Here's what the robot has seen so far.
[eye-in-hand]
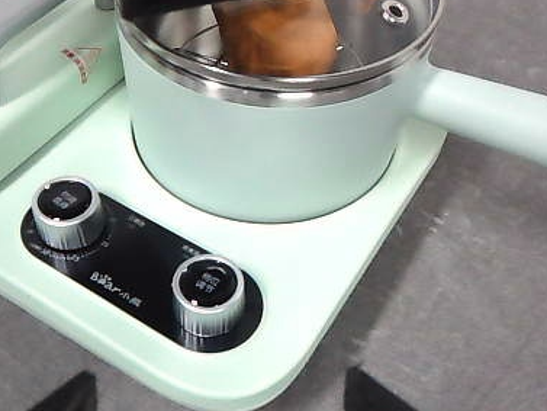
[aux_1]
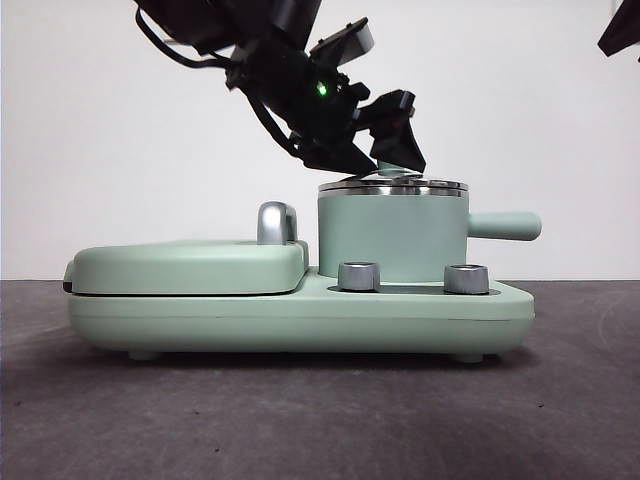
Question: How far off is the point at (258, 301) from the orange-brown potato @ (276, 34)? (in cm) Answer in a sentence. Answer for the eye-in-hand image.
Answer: Measured point to point, the orange-brown potato @ (276, 34) and the point at (258, 301) are 12.8cm apart.

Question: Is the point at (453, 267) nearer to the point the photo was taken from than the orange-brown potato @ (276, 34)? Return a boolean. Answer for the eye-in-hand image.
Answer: False

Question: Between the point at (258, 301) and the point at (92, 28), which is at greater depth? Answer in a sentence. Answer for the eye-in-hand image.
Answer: Seen from the camera, of the point at (258, 301) and the point at (92, 28) the further one is the point at (92, 28).

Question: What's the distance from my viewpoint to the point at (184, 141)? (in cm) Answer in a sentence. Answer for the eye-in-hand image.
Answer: The distance from the camera to the point at (184, 141) is 31.4cm.

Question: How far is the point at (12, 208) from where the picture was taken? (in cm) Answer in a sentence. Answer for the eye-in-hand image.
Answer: From where the picture was taken, the point at (12, 208) is about 33.5cm away.

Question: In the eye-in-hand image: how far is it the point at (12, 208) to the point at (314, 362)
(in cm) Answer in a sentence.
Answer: Between the point at (12, 208) and the point at (314, 362), the distance is 18.1cm.

